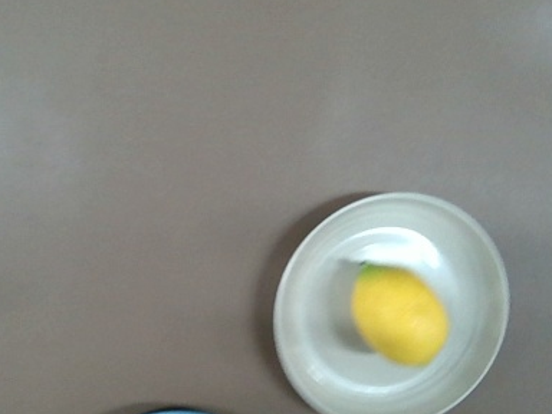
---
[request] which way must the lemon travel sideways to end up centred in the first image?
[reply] left
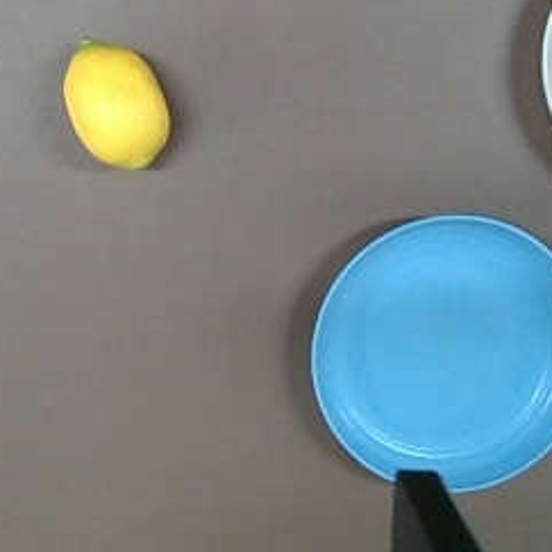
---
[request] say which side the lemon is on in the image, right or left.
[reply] left
